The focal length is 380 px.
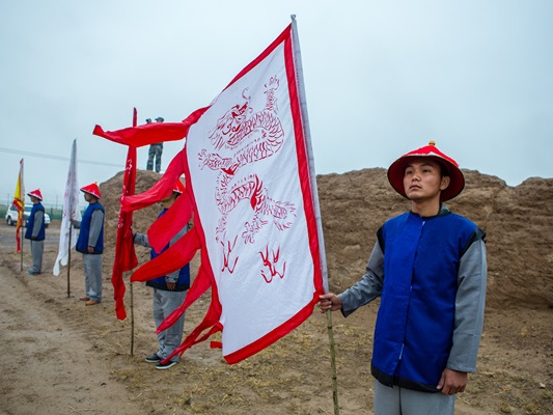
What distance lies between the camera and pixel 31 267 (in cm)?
1115

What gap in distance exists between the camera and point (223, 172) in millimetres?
2904

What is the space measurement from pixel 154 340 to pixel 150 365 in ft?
3.22

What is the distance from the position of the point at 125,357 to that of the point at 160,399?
4.31 ft

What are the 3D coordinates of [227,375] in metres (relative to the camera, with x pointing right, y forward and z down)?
(-0.53, 4.21, 1.84)

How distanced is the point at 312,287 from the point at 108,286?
26.7 ft

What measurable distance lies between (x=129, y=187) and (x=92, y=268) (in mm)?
3662

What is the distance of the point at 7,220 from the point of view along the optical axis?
90.0 feet

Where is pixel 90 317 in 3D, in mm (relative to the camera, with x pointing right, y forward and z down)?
(-3062, 6387, 1823)

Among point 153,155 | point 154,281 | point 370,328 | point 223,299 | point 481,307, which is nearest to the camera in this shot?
point 481,307

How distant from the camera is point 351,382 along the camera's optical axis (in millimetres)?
4020

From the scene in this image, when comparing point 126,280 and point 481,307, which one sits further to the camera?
point 126,280

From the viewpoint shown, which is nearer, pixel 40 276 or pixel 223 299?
pixel 223 299

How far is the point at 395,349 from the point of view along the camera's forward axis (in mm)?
1869

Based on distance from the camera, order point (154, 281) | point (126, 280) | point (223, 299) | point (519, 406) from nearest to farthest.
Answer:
1. point (223, 299)
2. point (519, 406)
3. point (154, 281)
4. point (126, 280)

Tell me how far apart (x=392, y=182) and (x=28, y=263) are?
12.7 m

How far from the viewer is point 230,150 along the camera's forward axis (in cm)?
287

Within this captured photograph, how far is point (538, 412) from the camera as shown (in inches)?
131

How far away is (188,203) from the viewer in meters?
3.66

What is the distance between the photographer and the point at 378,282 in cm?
228

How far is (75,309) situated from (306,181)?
6272mm

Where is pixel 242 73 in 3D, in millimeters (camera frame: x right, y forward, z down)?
(-257, 2883, -1012)

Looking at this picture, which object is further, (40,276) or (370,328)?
(40,276)
